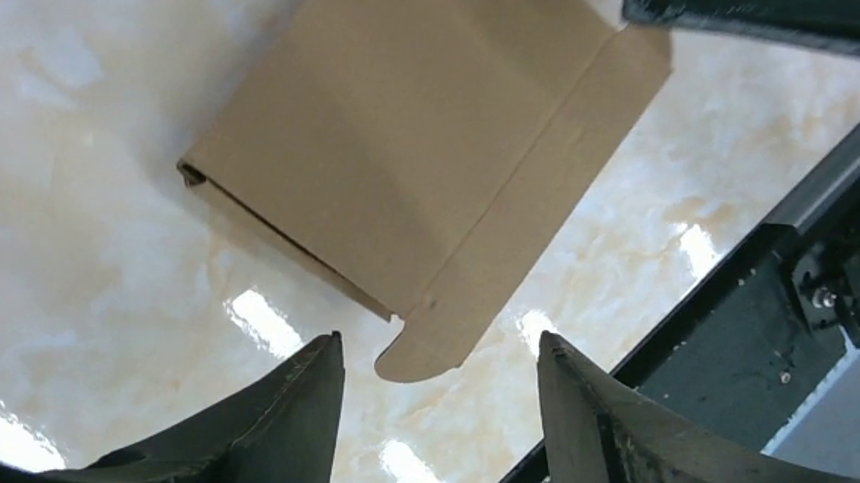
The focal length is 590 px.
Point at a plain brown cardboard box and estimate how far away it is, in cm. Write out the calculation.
Pixel: (442, 102)
Endpoints: (287, 34), (556, 229)
Apparent span = √((556 - 287)² + (229 - 34)²) = 332 px
Physical span ≈ 11.2 cm
Depth = focal length × physical span / apparent span = 590 × 11.2 / 332 = 19.9 cm
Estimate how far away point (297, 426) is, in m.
0.101
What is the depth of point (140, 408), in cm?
20.7
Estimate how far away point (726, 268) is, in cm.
32.8
